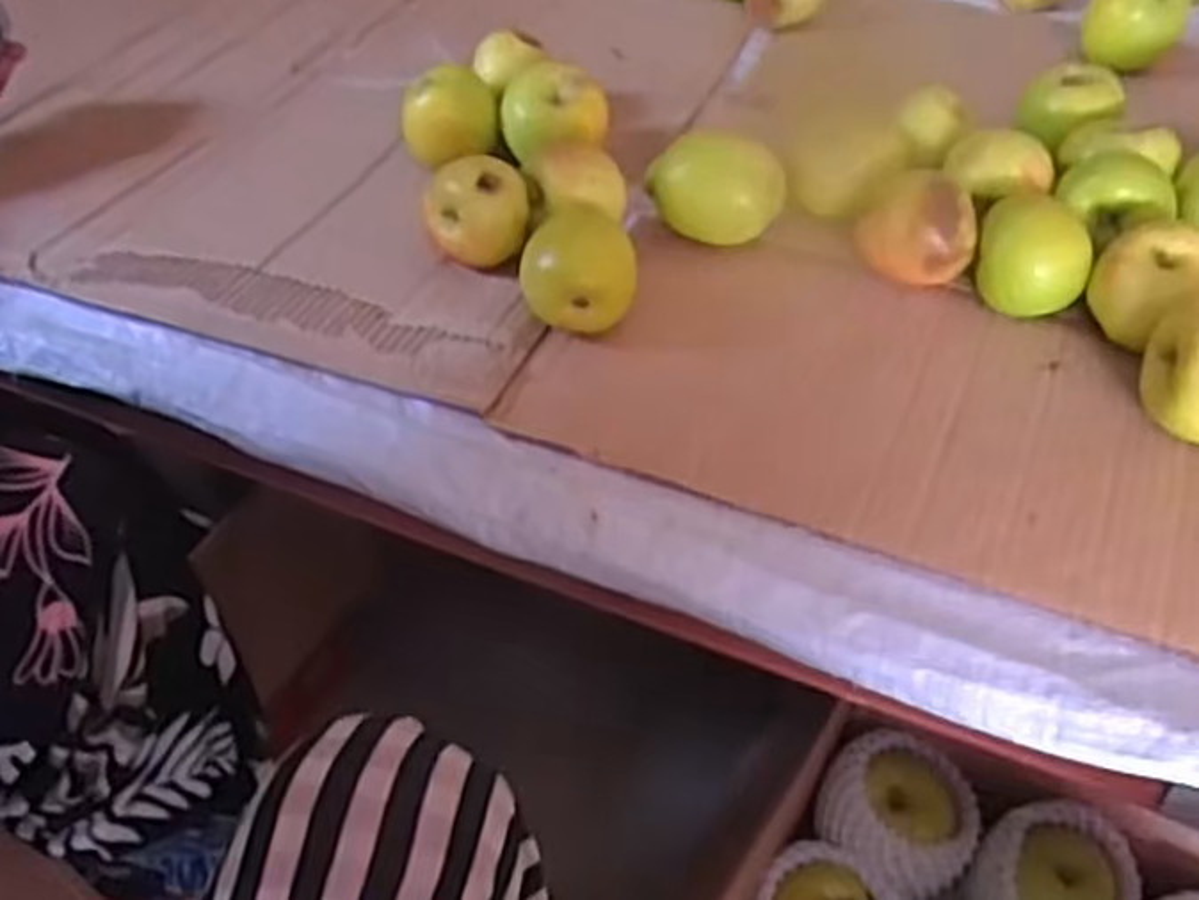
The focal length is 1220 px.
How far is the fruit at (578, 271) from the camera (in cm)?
62.2
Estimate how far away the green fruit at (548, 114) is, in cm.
73.5
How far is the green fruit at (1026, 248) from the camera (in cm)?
64.3
